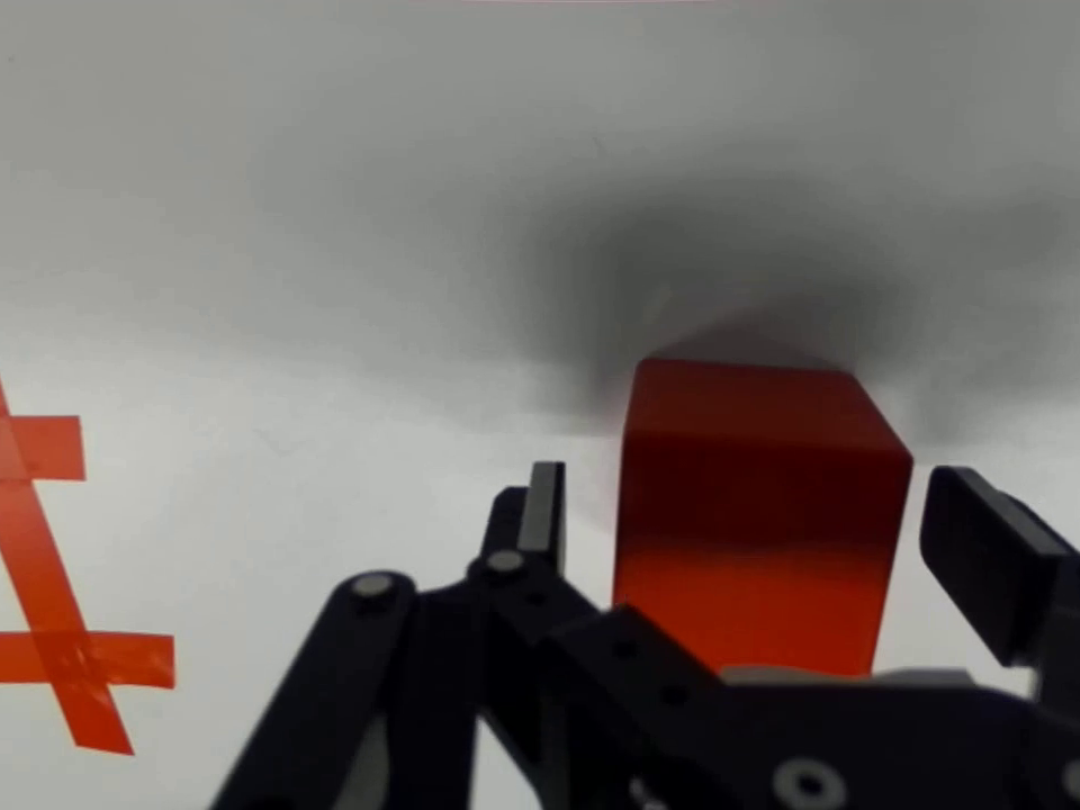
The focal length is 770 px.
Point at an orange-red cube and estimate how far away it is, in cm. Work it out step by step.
Pixel: (764, 609)
Opposite edges: (618, 507), (900, 528)
Apparent size = sqrt((900 - 618)**2 + (528 - 507)**2) = 283 px
True size ~ 5.0 cm
Depth = focal length * true size / apparent size = 770 * 5.0 / 283 = 13.6 cm
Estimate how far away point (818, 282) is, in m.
0.171
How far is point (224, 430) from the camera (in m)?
0.197
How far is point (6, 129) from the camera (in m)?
0.176
